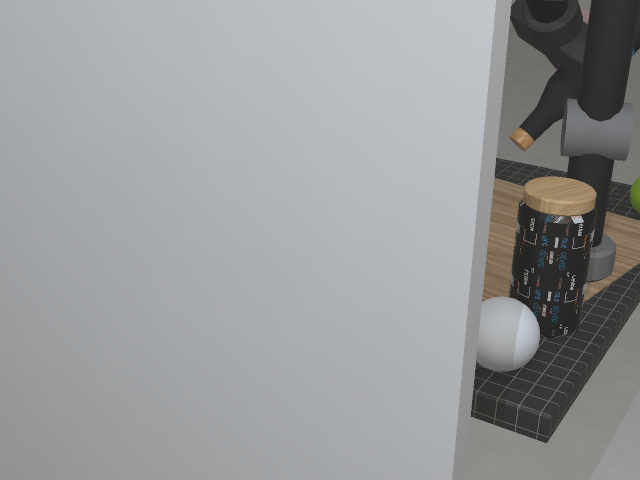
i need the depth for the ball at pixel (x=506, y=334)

approx. 30.7 inches

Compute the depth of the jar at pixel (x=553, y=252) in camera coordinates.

approx. 32.5 inches

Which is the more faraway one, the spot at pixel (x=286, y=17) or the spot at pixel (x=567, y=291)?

the spot at pixel (x=567, y=291)

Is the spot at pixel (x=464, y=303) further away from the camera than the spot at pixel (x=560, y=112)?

no

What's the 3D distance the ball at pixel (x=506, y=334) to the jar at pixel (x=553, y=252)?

approx. 3.9 inches

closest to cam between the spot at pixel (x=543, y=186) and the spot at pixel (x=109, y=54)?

the spot at pixel (x=109, y=54)

